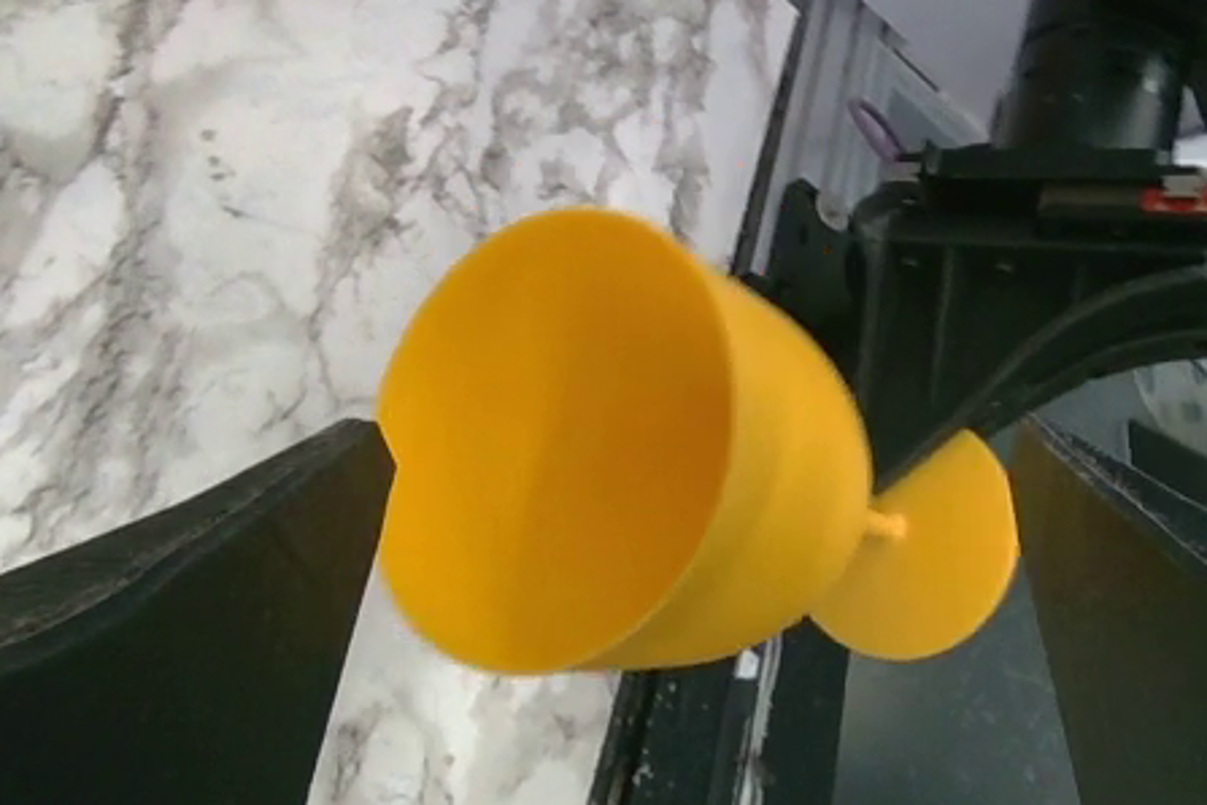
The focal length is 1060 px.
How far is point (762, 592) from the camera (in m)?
0.196
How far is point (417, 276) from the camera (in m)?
0.495
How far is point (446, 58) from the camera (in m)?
0.552
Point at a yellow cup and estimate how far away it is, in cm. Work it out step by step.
Position in the image: (633, 452)
Edges: (684, 249), (704, 660)
Span in pixels = √((704 - 684)² + (660 - 249)²) = 411 px
Actual span ≈ 7.6 cm
Distance from the camera = focal length · actual span / span in pixels = 1060 · 7.6 / 411 = 19.6 cm
